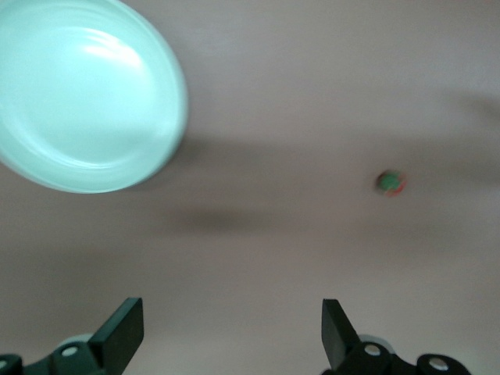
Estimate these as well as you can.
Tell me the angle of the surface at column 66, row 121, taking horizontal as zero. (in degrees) 1°
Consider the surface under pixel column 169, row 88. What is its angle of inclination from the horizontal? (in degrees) 30°
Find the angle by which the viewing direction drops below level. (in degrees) 71°
